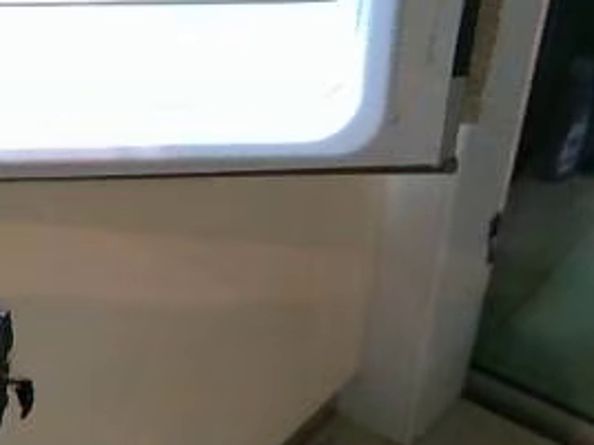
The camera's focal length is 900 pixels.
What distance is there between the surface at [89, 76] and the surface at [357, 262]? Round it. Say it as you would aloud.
Twenty-four inches.
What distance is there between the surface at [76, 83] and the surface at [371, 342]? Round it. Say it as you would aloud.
Twenty-eight inches.
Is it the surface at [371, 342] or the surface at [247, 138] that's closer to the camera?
The surface at [247, 138].
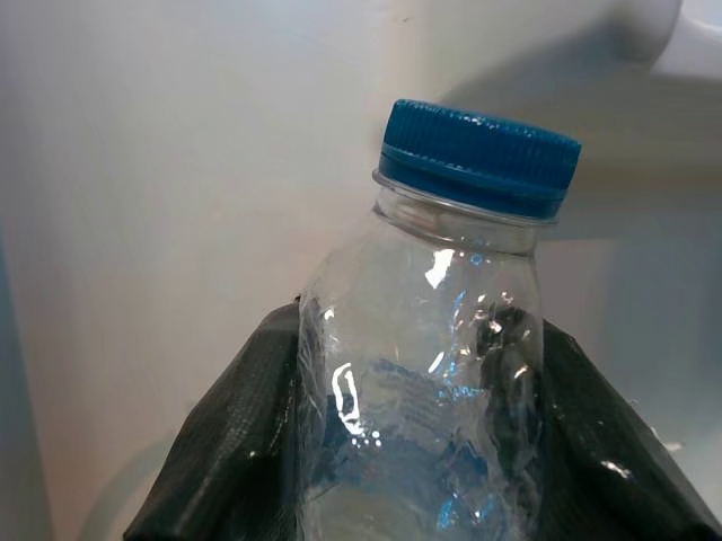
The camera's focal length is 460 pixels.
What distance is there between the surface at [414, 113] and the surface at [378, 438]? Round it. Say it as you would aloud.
Two inches.
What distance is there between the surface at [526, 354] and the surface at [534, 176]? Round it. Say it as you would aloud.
One inch.
